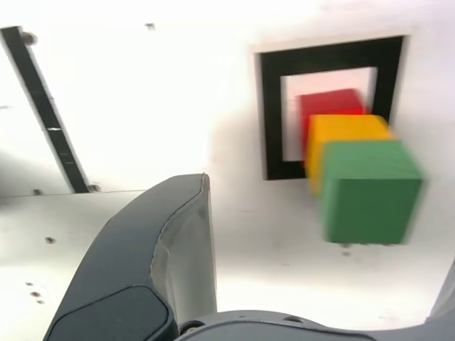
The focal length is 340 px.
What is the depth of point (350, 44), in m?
0.228
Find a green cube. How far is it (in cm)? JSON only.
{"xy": [372, 178], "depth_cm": 15.3}
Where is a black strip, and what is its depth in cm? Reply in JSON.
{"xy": [27, 68], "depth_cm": 26.8}
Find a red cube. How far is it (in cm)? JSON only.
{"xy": [339, 101], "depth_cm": 23.0}
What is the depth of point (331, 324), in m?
0.408
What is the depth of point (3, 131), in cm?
30.6
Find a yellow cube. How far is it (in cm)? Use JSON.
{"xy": [327, 127], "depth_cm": 20.0}
